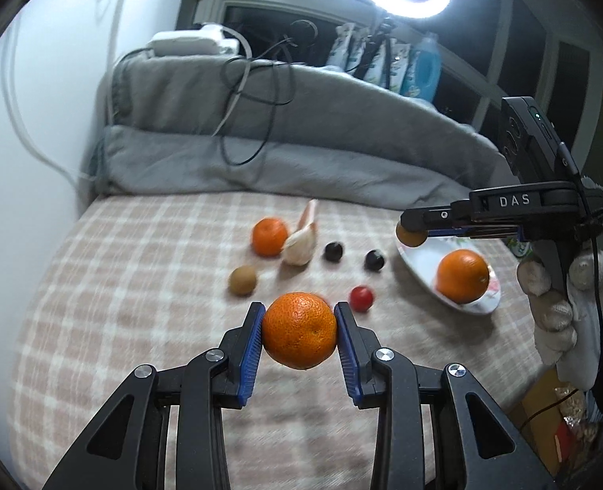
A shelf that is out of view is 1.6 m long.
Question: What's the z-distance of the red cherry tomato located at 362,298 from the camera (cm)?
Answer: 22.0 cm

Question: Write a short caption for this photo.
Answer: A gripper holds an orange fruit above a checked cloth while a second gripper works near a plate.

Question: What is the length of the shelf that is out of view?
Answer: 1.6 m

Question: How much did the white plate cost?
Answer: The photo can't show what the plate cost, so I can't tell.

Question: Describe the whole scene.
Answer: Two black grippers are working over a surface covered with a beige and white checked cloth, where small round items and garlic are scattered. A plate with an orange fruit sits on the right, near a gloved hand. Grey fabric, cables and some bottles are at the back.

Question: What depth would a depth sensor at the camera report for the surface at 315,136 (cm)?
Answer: 37.2 cm

